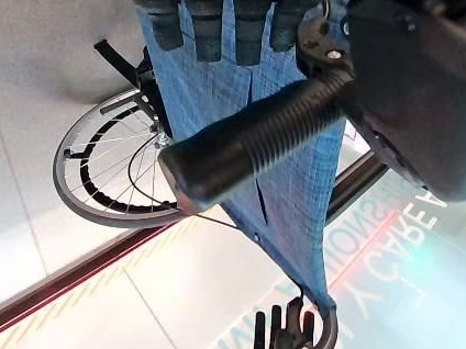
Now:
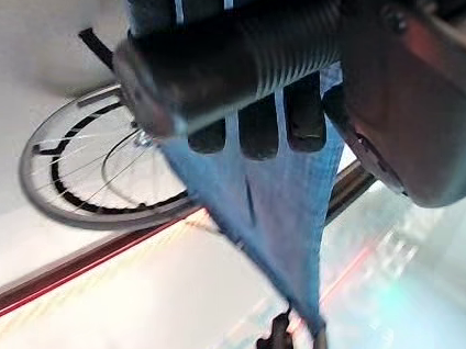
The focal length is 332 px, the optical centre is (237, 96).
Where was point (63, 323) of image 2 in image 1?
[109, 302]
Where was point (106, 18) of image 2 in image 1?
[118, 28]
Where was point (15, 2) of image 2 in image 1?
[34, 24]
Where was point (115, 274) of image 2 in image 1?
[152, 257]
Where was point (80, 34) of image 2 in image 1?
[96, 46]
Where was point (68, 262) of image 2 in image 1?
[108, 249]
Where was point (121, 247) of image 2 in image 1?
[154, 232]
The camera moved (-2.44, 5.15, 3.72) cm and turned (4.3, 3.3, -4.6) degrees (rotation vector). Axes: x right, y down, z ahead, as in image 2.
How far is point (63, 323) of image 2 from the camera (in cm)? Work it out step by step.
Same point in image 1: (109, 302)
Lens distortion: small
Corrected for the turn = (109, 302) rotated by (-4.3, -3.3, 4.6) degrees = (61, 332)
Disparity in y = 332 - 323 = 9 px, too small to triangulate
Depth by eye ≈ 100.4 cm
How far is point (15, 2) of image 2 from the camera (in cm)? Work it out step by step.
Same point in image 1: (34, 24)
Lens distortion: small
Corrected for the turn = (34, 24) rotated by (-4.3, -3.3, 4.6) degrees = (16, 30)
Disparity in y = 30 - 2 = 28 px
Pixels from centre = 30 - 96 = -66 px
Depth = (focal length × move down - pixels from centre × move ahead) / disparity = (332 × 5.15 - (-66) × 3.72) / 28 = (1709.8 - (-245.52)) / 28 = 1955.32 / 28 = 69.8 cm
